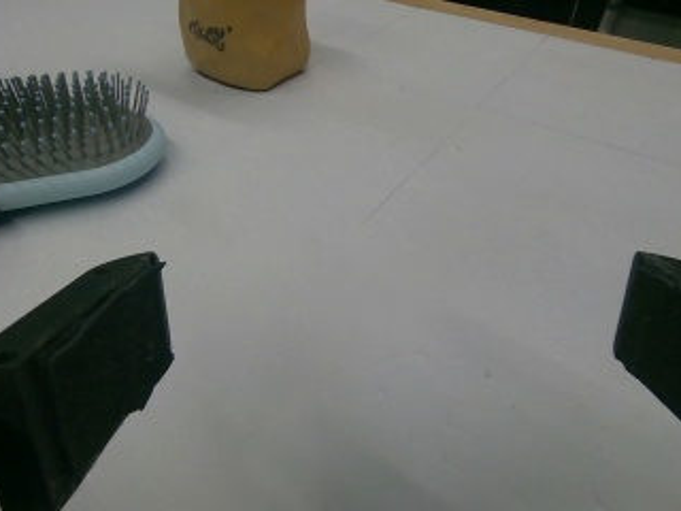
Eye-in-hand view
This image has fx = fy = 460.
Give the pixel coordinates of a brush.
(41, 150)
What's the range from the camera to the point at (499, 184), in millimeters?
228 millimeters
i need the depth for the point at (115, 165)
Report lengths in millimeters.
212 millimeters
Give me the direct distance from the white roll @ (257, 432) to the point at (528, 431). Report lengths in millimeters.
Not in the image
